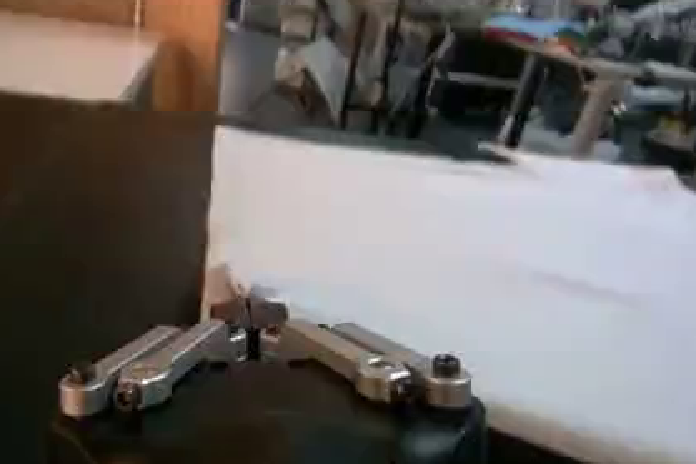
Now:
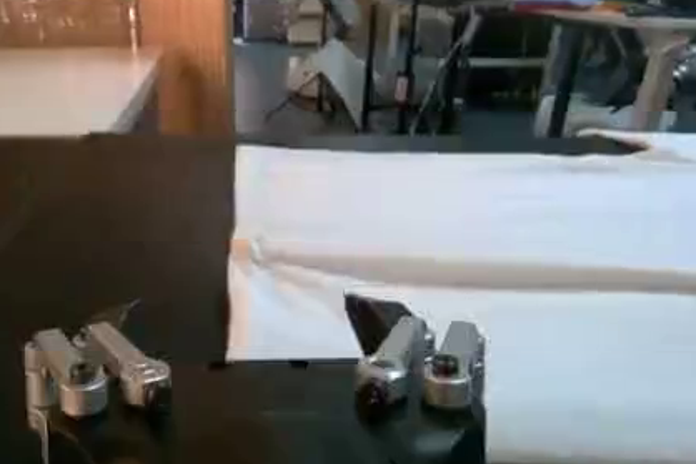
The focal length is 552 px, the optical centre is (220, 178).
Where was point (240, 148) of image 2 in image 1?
[219, 129]
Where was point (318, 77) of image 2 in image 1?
[304, 72]
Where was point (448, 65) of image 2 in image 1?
[421, 76]
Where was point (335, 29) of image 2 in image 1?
[326, 27]
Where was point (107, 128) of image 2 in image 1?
[117, 98]
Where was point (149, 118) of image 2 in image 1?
[146, 94]
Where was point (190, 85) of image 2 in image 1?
[183, 65]
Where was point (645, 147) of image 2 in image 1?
[515, 161]
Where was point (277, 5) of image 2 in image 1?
out of view
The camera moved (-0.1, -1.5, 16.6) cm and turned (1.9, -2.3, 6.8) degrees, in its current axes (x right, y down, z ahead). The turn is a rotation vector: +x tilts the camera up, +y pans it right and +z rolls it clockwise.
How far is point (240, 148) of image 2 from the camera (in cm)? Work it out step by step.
In image 1: (219, 129)
Lens distortion: small
Without the rotation = (219, 129) rotated by (-1.9, 2.3, -6.8) degrees = (236, 146)
Shift in x = 236 - 240 = -4 px, too small to triangulate
Depth ~ 52.1 cm
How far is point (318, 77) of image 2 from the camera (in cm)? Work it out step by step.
In image 1: (304, 72)
Lens distortion: small
Without the rotation = (304, 72) rotated by (-1.9, 2.3, -6.8) degrees = (314, 80)
Shift in x = 314 - 318 = -4 px, too small to triangulate
Depth ~ 345.7 cm
